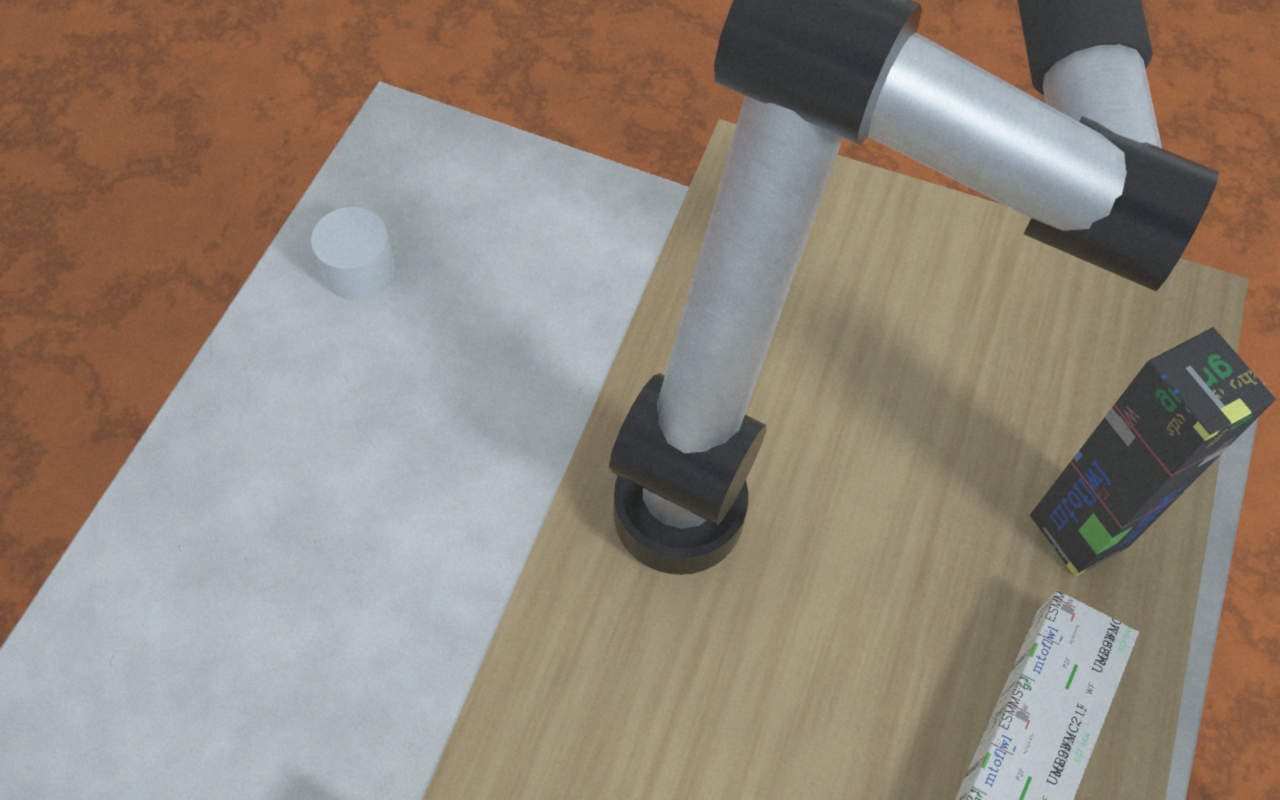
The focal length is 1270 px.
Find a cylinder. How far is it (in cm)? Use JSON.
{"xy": [353, 253], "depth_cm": 79.6}
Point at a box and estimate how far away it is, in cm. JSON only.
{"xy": [1150, 449], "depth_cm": 62.6}
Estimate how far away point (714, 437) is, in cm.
64.0
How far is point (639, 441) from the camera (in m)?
0.652
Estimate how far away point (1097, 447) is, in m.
0.667
